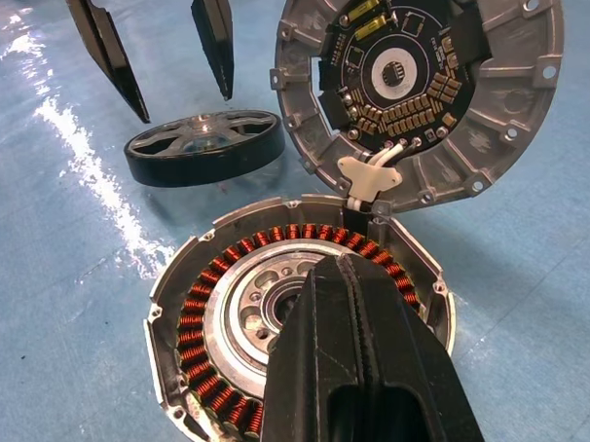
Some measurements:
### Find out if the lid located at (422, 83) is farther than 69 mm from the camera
Yes

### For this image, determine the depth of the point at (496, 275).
16.0 cm

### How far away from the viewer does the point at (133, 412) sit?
13.7 cm

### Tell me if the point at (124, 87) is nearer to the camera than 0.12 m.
No

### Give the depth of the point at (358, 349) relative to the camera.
6.5 cm

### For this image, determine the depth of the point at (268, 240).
15.1 cm

